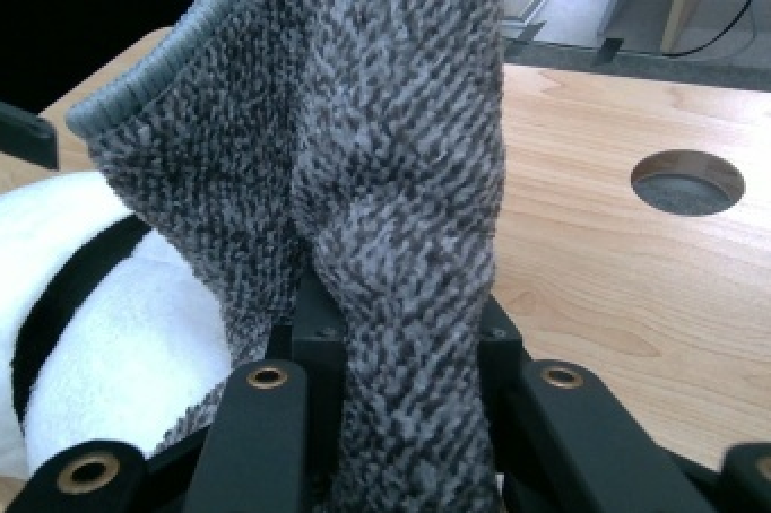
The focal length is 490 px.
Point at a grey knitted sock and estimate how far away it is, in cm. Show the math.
Location: (401, 161)
Edges: (318, 270), (492, 269)
Size in the image = √((492 − 318)² + (270 − 269)²) = 174 px
Real size ≈ 2.7 cm
Depth = focal length × real size / size in the image = 490 × 2.7 / 174 = 7.6 cm
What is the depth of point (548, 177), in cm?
27.9
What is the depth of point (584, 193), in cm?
26.6
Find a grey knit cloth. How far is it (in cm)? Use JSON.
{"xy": [310, 172], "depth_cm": 7.7}
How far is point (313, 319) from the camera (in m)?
0.08
